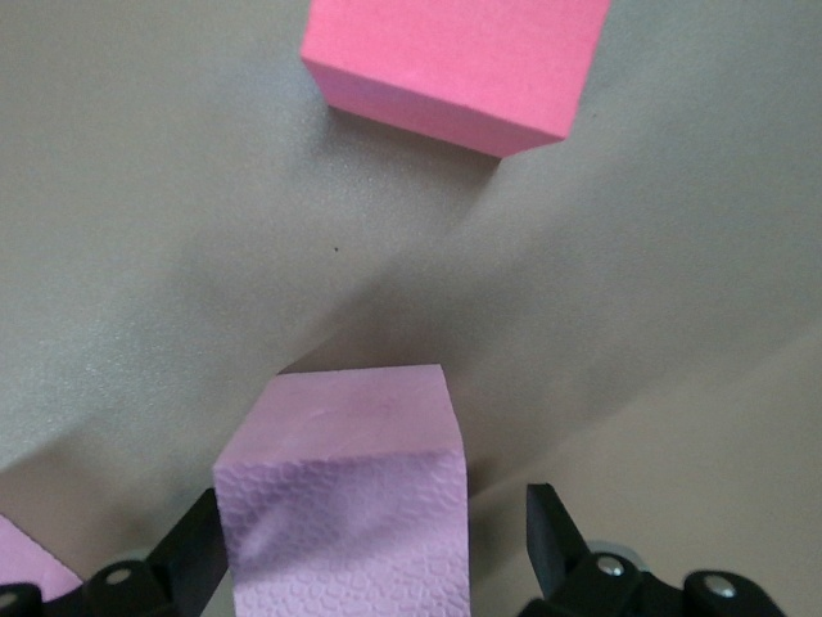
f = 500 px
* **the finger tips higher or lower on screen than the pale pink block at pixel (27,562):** Higher.
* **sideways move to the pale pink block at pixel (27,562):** 5 inches to the left.
